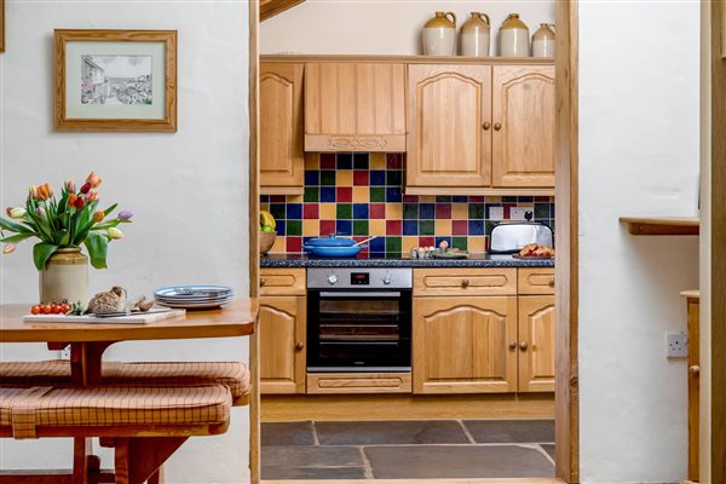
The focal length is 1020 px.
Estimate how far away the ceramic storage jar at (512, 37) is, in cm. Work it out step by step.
Edges: (514, 12), (514, 57)
Actual size ≈ 25.9 cm
Apparent size = 57 - 12 = 45 px
Depth = focal length * actual size / apparent size = 1020 * 25.9 / 45 = 587.1 cm
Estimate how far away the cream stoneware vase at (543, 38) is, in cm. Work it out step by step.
Edges: (543, 23), (543, 58)
Actual size ≈ 20.4 cm
Apparent size = 58 - 23 = 35 px
Depth = focal length * actual size / apparent size = 1020 * 20.4 / 35 = 594.5 cm
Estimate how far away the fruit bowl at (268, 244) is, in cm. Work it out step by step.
Edges: (265, 232), (265, 254)
Actual size ≈ 12.5 cm
Apparent size = 254 - 232 = 22 px
Depth = focal length * actual size / apparent size = 1020 * 12.5 / 22 = 579.5 cm
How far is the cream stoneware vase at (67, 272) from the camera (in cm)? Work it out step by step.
Edges: (68, 248), (69, 303)
Actual size ≈ 14.6 cm
Apparent size = sqrt((69 - 68)^2 + (303 - 248)^2) = 55 px
Depth = focal length * actual size / apparent size = 1020 * 14.6 / 55 = 270.8 cm
